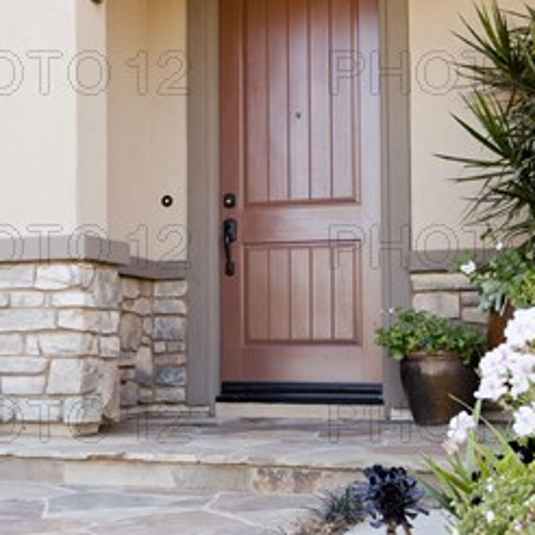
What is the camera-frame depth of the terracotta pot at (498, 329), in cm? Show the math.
Edge pixels: (501, 306), (491, 349)
Real span across the view ≈ 18.9 cm
Apparent span = √((501 − 491)² + (349 − 306)²) = 44 px
Focal length ≈ 1100 px
Depth = focal length × real span / apparent span = 1100 × 18.9 / 44 = 472.5 cm
